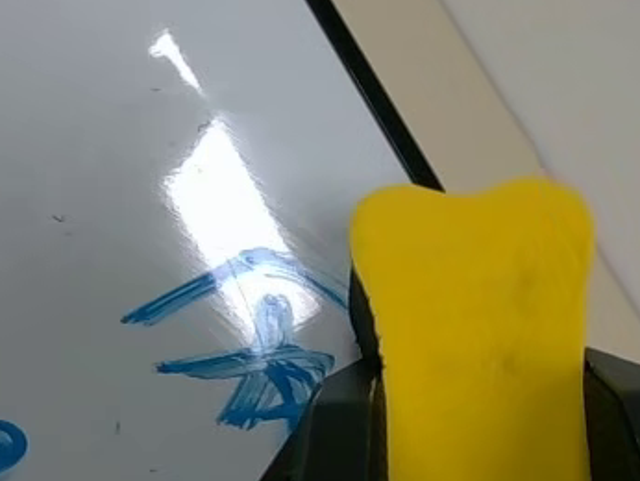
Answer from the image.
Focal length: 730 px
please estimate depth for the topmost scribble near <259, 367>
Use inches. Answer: 5 in.
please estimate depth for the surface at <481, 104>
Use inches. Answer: 6 in.
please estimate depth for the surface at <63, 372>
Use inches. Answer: 5 in.
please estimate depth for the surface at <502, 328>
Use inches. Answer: 3 in.
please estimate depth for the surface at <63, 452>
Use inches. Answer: 4 in.
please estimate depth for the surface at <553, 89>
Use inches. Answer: 6 in.
